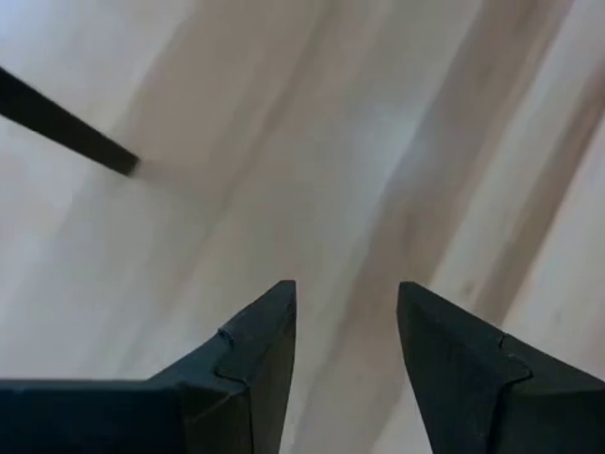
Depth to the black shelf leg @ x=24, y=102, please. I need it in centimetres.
It's about 11.5 centimetres away.

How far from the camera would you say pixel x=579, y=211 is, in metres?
Maybe 0.209 metres.

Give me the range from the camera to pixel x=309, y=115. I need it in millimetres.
Somewhere near 207 millimetres.

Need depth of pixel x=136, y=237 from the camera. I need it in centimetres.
It's about 19.8 centimetres away.

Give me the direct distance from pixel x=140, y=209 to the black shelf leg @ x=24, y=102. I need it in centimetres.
Roughly 8.8 centimetres.

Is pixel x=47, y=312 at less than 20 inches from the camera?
yes

